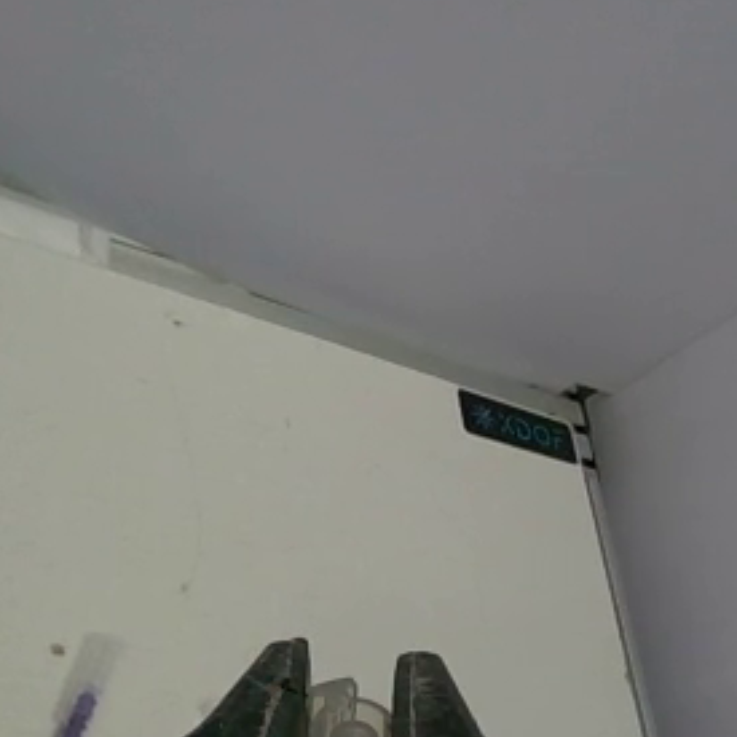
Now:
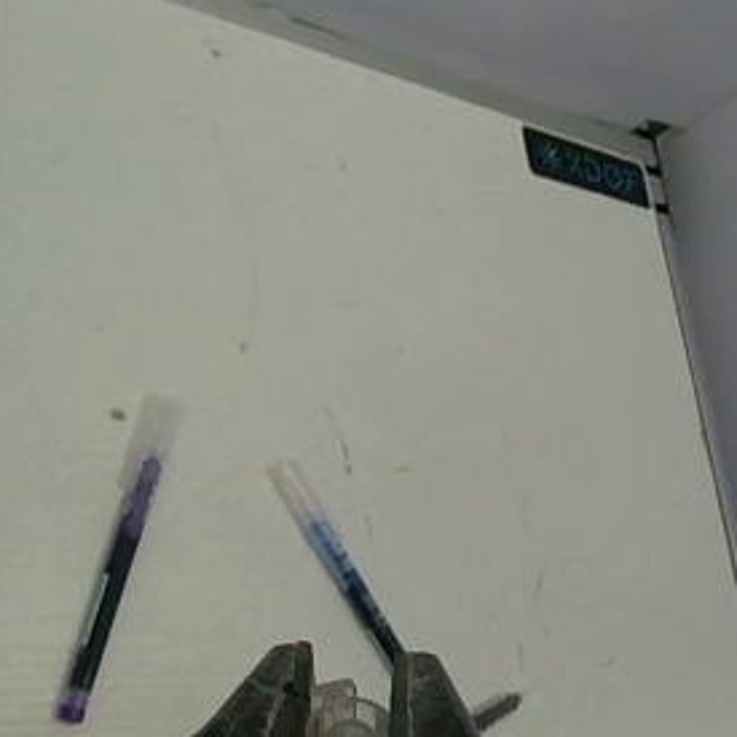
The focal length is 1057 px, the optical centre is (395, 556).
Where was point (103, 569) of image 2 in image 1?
out of view
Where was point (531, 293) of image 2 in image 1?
[463, 540]
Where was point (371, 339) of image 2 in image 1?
[307, 581]
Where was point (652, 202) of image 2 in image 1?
[580, 458]
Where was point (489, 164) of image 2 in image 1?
[426, 423]
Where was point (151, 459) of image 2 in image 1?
[87, 694]
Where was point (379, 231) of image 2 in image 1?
[320, 482]
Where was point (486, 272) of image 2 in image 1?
[420, 520]
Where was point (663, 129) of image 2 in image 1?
[591, 393]
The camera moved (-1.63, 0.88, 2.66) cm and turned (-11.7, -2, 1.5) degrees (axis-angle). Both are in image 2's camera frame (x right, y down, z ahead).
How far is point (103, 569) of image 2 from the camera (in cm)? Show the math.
Same point in image 1: out of view, so can't triangulate
Depth by eye ≈ 41.6 cm
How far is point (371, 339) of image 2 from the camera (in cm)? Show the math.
Same point in image 1: (307, 581)
Lens distortion: small
Corrected for the turn = (307, 581) rotated by (11.7, 2, -1.5) degrees = (341, 365)
Shift in x = 341 - 371 = -30 px
Pixels from centre = 341 - 395 = -54 px
Depth = (focal length × move right - pixels from centre × move ahead) / shift = (1057 × (-1.63) - (-54) × 2.66) / (-30) = (-1722.91 - (-143.64)) / (-30) = -1579.27 / (-30) = 52.6 cm
